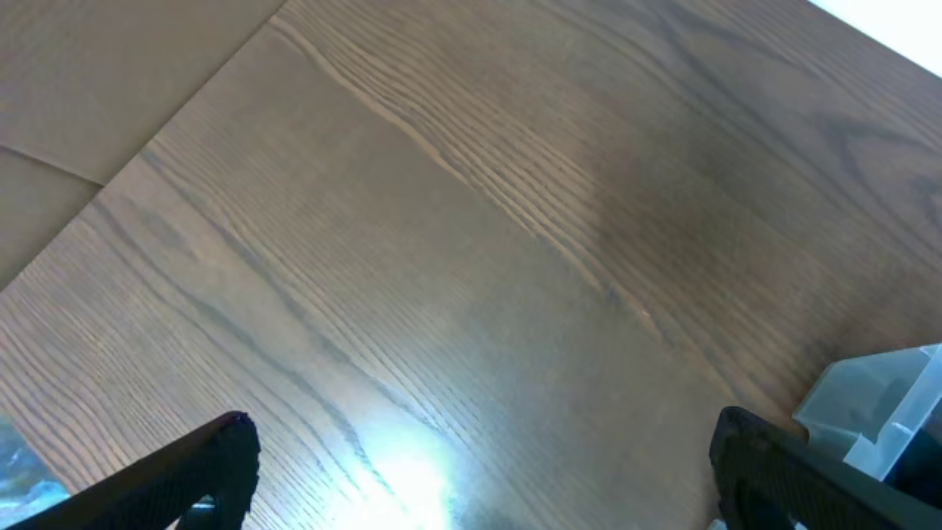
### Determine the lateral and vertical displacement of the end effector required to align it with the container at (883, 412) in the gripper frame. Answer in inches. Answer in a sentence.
Aligning the claw with the container at (883, 412) in the tool frame takes 9.5 in to the right and 5.0 in down.

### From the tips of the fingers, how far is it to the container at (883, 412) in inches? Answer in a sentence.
From the fingertips, the distance to the container at (883, 412) comes to 12.1 in.

